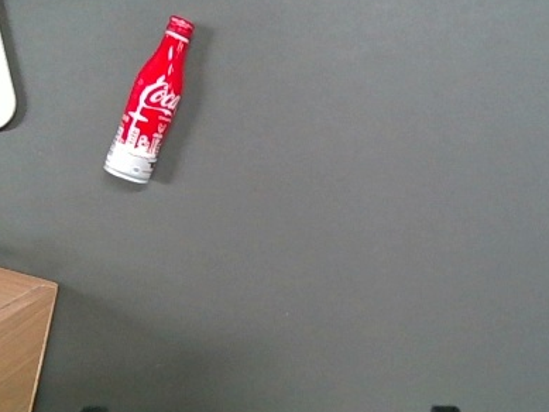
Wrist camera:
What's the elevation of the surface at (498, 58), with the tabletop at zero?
About 0.0cm.

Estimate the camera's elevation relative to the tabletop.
About 65.2cm.

